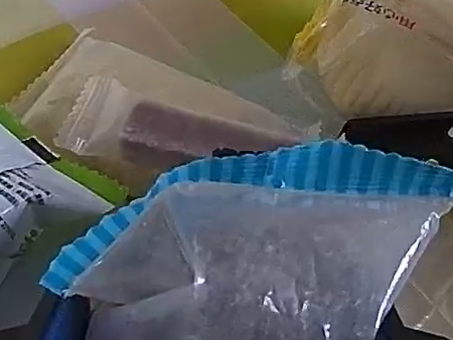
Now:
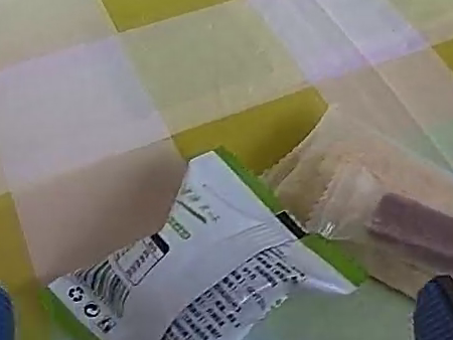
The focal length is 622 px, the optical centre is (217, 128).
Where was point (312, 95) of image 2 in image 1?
[65, 29]
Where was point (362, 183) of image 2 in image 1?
[113, 94]
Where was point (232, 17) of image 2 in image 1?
out of view
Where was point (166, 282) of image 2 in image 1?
out of view
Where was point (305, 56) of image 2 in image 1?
out of view
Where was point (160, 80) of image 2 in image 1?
out of view
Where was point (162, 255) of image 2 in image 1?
out of view
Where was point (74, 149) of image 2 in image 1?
out of view
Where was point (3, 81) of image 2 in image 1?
out of view
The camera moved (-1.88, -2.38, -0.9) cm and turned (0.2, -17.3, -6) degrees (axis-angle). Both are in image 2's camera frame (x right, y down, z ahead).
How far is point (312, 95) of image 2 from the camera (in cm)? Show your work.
Same point in image 1: (65, 29)
Lens distortion: small
With the camera's turn undone = (65, 29) rotated by (-0.2, 17.3, 6) degrees = (266, 28)
Shift in y = 28 - 95 = -67 px
Pixels from centre = 28 - 128 = -100 px
Depth = (focal length * move down - pixels from centre * move ahead) / shift = (622 * (-2.38) - (-100) * (-0.9)) / (-67) = (-1480.36 - 90) / (-67) = -1570.36 / (-67) = 23.4 cm
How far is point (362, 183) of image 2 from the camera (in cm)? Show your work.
Same point in image 1: (113, 94)
Lens distortion: small
With the camera's turn undone = (113, 94) rotated by (-0.2, 17.3, 6) degrees = (306, 96)
Shift in y = 96 - 183 = -87 px
Pixels from centre = 96 - 128 = -32 px
Depth = (focal length * move down - pixels from centre * move ahead) / shift = (622 * (-2.38) - (-32) * (-0.9)) / (-87) = (-1480.36 - 28.8) / (-87) = -1509.16 / (-87) = 17.3 cm
